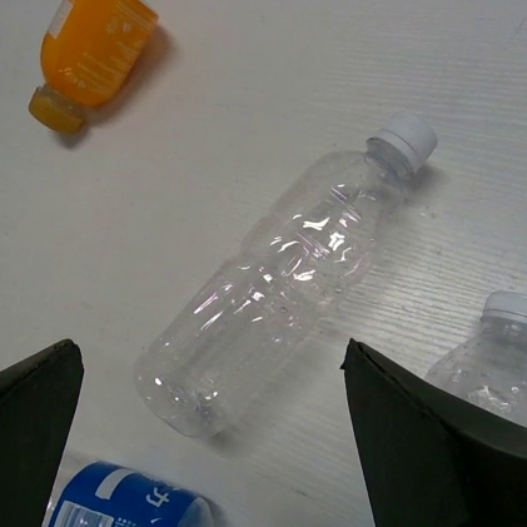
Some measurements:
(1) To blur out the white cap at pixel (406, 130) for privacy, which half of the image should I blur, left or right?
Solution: right
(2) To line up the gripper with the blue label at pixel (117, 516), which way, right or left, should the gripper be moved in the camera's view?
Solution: left
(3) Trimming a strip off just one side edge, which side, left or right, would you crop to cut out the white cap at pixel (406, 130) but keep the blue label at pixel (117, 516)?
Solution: right
